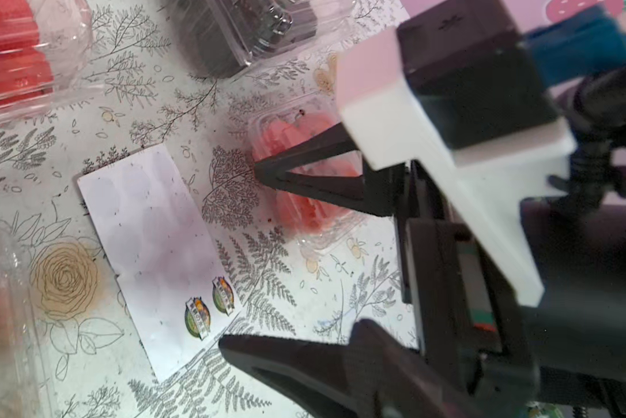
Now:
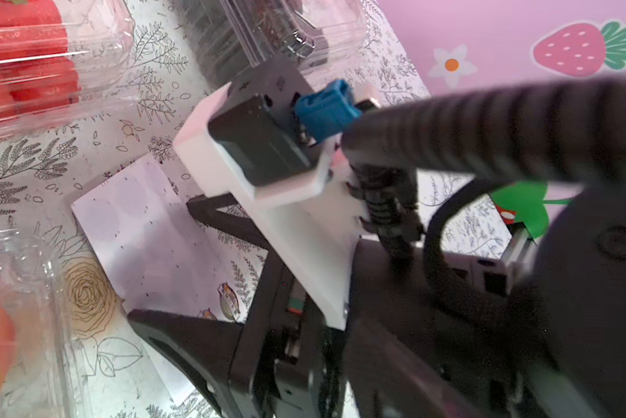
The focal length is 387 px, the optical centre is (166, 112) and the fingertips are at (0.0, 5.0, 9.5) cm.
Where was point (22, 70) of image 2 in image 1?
out of view
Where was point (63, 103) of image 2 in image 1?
[33, 95]
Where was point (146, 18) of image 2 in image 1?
[127, 2]
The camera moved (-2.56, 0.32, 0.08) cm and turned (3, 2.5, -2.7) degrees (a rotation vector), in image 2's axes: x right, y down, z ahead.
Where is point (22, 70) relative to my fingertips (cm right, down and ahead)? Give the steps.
In image 1: out of view, so can't triangulate
Estimated depth ≈ 19.2 cm
Right of the camera = (x − centre x) × depth / focal length = (22 − 166) × 19.2 / 387 = -7.1 cm
Down from the camera = (y − centre y) × depth / focal length = (70 − 112) × 19.2 / 387 = -2.1 cm
Offset = (right, down, depth) − fingertips = (-7.1, -2.1, 19.2) − (0.0, 5.0, 9.5) = (-7.1, -7.1, 9.7) cm
Between the fingers? no
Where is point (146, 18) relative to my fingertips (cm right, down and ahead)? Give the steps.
In image 1: (127, 2)
Lens distortion: small
With the camera's turn undone = (127, 2) rotated by (-3, -2.5, 2.7) degrees = (115, 21)
Disparity in x = 115 − 146 = -31 px
Pixels from centre = 115 − 166 = -51 px
Depth = (focal length × move right − pixels from centre × move ahead) / disparity = (387 × (-2.56) − (-51) × 0.08) / (-31) = (-990.72 − (-4.08)) / (-31) = -986.64 / (-31) = 31.8 cm
Right of the camera ≈ -1.6 cm
Down from the camera ≈ -7.2 cm
Offset = (right, down, depth) − fingertips = (-1.6, -7.2, 31.8) − (0.0, 5.0, 9.5) = (-1.6, -12.2, 22.3) cm
Between the fingers? no
